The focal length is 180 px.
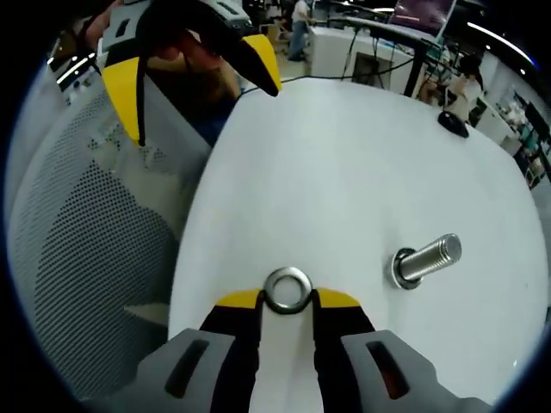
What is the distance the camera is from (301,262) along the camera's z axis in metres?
0.136

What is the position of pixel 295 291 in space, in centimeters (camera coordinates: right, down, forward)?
(1.0, 6.0, 12.6)

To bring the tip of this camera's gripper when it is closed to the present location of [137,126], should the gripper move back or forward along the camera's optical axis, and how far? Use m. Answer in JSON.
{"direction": "back", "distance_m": 0.070}

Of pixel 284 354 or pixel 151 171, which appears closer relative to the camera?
pixel 284 354

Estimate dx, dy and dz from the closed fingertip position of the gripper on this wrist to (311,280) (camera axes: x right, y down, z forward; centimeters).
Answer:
(1.8, -1.0, 0.4)

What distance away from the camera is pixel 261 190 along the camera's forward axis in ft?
0.562

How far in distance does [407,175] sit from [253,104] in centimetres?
24.7

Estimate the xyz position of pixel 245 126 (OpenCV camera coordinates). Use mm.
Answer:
(-49, -113, 225)

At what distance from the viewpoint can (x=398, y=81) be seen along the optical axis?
1262mm

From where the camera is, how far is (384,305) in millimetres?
113

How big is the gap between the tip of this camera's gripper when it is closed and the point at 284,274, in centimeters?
1.6

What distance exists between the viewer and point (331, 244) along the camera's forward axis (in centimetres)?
14.2

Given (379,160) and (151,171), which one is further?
(379,160)

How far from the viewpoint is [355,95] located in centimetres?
27.4

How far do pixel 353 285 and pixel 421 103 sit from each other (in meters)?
0.463

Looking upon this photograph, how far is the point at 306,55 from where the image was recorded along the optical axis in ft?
8.469

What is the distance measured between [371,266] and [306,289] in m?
0.057

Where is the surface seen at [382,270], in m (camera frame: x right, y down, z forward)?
(0.083, 0.049, 0.128)

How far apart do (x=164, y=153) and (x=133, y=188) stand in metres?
0.054

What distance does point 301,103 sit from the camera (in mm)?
253

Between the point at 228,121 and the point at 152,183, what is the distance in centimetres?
14.3

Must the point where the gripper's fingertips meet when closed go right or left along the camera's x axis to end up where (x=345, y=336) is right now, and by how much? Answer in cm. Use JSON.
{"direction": "right", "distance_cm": 2.1}

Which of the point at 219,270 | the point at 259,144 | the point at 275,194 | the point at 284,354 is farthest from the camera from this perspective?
the point at 259,144

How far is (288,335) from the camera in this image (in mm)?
109

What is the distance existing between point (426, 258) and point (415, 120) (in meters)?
0.300

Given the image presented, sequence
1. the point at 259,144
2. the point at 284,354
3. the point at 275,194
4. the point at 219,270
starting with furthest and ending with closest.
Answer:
the point at 259,144 > the point at 275,194 > the point at 219,270 > the point at 284,354

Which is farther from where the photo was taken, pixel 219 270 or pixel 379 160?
pixel 379 160
